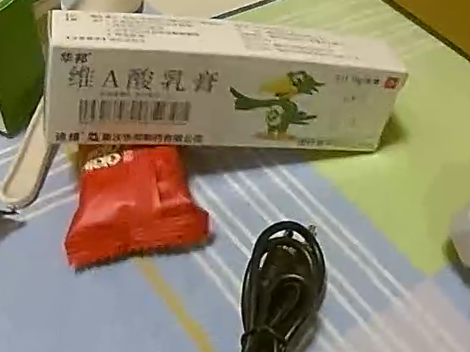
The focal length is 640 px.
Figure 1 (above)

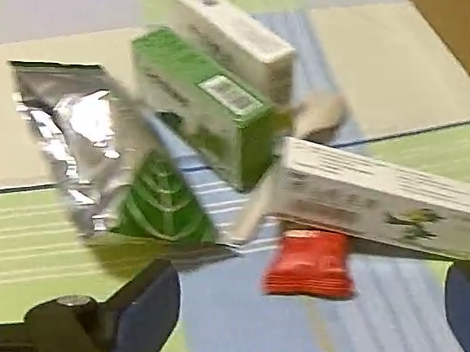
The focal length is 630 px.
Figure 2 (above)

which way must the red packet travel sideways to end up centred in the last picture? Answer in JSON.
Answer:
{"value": "left"}
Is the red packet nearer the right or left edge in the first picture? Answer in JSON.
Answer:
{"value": "left"}
